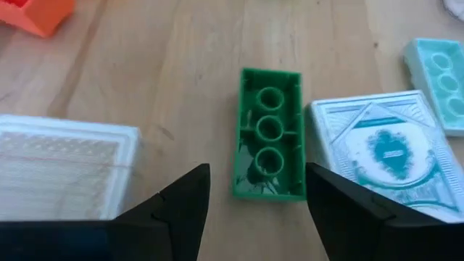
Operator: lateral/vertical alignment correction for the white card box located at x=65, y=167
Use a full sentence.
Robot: Aligning the claw with the white card box located at x=65, y=167 in the end effector's frame takes 82 mm left and 7 mm up.
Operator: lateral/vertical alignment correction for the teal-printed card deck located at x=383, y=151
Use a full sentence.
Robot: Aligning the claw with the teal-printed card deck located at x=383, y=151 in the end effector's frame takes 62 mm right and 7 mm up.
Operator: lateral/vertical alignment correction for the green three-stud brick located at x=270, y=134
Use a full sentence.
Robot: Aligning the claw with the green three-stud brick located at x=270, y=134 in the end effector's frame takes 7 mm right and 14 mm up.
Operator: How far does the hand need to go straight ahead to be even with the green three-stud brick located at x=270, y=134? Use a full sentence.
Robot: Projected onto the approach axis, the distance from the fingertips to the green three-stud brick located at x=270, y=134 comes to 12 mm.
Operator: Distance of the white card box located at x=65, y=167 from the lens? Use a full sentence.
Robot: The distance between the lens and the white card box located at x=65, y=167 is 99 mm.
